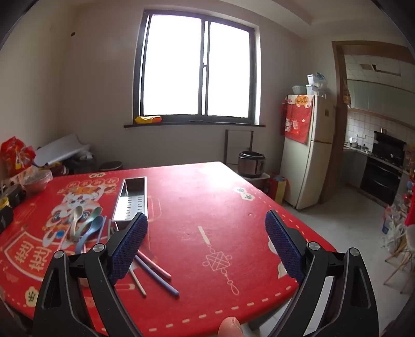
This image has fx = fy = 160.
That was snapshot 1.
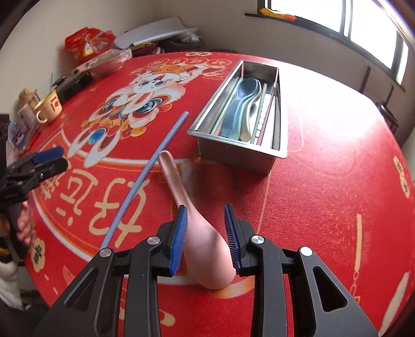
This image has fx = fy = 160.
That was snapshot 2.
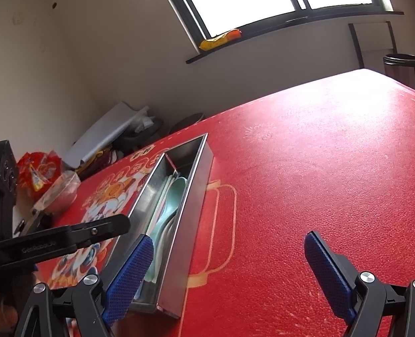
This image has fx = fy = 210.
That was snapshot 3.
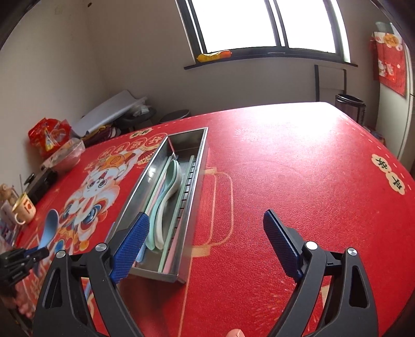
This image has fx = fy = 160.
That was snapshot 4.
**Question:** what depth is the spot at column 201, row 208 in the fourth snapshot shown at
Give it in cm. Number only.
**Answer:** 21.2

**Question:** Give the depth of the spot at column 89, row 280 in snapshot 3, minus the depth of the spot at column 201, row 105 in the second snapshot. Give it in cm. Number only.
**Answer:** -18.7

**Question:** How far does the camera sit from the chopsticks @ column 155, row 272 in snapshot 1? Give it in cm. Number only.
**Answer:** 26.1

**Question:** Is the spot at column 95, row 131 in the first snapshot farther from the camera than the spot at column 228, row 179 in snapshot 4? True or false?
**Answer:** True

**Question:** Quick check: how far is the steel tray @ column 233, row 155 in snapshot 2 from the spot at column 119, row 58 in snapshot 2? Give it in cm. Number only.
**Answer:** 60.2

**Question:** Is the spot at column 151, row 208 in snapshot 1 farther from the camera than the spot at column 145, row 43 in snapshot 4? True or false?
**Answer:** False

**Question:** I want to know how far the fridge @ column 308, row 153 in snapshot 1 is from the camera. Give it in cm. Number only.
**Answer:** 146.7

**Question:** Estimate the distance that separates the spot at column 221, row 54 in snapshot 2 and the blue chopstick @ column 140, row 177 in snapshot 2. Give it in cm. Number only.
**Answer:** 54.0

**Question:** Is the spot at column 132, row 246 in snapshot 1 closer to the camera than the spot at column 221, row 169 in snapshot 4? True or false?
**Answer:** True

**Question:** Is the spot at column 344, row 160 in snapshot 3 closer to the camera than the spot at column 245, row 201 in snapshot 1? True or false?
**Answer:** True

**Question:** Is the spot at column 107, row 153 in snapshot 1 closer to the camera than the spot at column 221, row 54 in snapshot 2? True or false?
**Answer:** False

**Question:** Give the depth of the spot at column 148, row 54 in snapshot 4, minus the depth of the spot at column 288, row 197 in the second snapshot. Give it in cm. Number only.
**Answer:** 79.9

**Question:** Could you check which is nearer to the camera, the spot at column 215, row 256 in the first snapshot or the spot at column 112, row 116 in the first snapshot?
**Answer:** spot at column 215, row 256 in the first snapshot

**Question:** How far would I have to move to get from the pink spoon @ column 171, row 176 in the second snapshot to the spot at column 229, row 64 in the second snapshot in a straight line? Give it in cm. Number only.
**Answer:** 39.5

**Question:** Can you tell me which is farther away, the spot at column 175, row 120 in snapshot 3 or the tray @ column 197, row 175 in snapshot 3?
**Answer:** spot at column 175, row 120 in snapshot 3

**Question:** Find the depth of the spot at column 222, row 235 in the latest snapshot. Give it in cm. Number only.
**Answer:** 17.0

